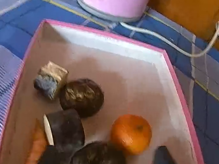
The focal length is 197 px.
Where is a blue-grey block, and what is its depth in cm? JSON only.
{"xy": [51, 79], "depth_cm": 18.2}
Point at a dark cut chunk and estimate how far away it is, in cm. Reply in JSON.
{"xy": [64, 135], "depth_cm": 15.0}
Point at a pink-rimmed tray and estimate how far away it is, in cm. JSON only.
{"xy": [183, 104], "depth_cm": 22.6}
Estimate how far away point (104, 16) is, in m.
0.34
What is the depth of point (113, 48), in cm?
27.8
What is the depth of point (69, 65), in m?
0.24
